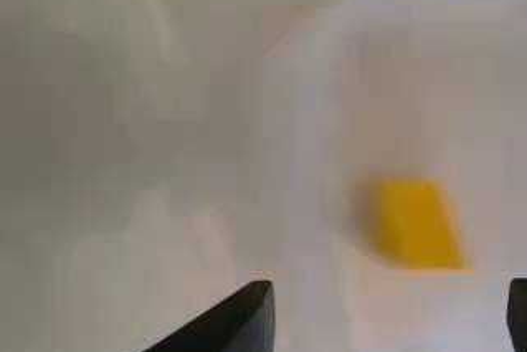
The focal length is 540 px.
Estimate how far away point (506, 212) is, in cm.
25.0
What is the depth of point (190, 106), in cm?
17.7
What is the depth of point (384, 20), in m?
0.202
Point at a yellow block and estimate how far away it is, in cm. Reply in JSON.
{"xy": [413, 232], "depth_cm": 22.6}
